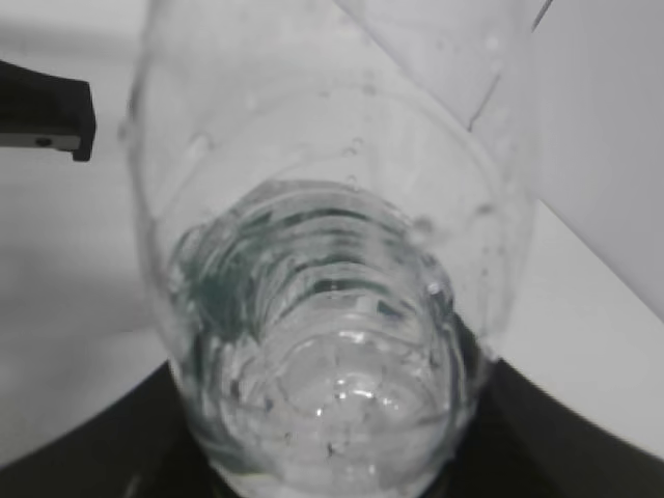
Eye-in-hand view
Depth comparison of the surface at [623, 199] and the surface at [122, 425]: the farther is the surface at [623, 199].
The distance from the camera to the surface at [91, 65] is 0.431 m.
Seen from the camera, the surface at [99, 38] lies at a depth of 0.472 m.
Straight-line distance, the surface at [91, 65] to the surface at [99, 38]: 0.057 m.
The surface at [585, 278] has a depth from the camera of 0.438 m.
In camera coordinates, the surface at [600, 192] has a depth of 0.472 m.
